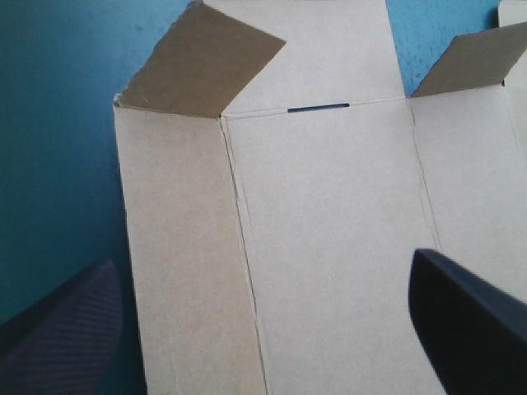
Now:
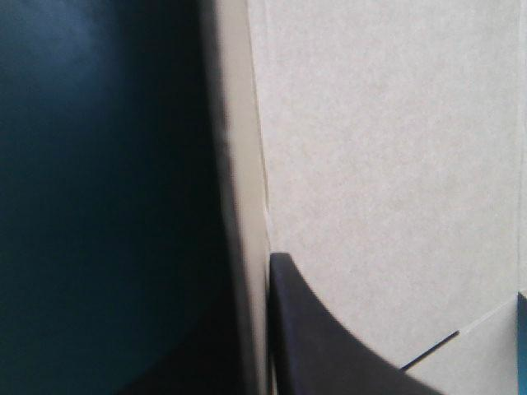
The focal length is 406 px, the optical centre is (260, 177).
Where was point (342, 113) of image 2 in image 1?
[315, 247]
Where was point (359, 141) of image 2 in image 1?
[326, 265]
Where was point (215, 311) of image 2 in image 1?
on the gripper
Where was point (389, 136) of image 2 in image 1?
[346, 263]
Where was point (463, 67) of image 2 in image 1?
[393, 226]
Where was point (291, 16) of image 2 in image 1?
[285, 194]
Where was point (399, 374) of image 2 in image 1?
on the gripper
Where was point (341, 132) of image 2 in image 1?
[314, 257]
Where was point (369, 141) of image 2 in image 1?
[333, 265]
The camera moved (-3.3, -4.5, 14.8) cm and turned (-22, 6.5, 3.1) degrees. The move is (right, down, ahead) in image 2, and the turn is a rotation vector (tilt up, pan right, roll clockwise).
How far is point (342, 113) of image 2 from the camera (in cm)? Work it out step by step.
In image 1: (315, 247)
Lens distortion: small
With the camera's turn undone = (315, 247) rotated by (22, -6.5, -3.1) degrees = (268, 87)
Disparity in x = 268 − 342 = -74 px
Pixels from centre = 268 − 260 = 8 px
Depth = (focal length × move right − pixels from centre × move ahead) / disparity = (406 × (-3.3) − 8 × 14.8) / (-74) = (-1339.8 − 118.4) / (-74) = -1458.2 / (-74) = 19.7 cm
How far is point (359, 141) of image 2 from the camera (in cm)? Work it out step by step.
In image 1: (326, 265)
Lens distortion: small
With the camera's turn undone = (326, 265) rotated by (22, -6.5, -3.1) degrees = (279, 104)
Disparity in x = 279 − 359 = -80 px
Pixels from centre = 279 − 260 = 19 px
Depth = (focal length × move right − pixels from centre × move ahead) / disparity = (406 × (-3.3) − 19 × 14.8) / (-80) = (-1339.8 − 281.2) / (-80) = -1621 / (-80) = 20.3 cm
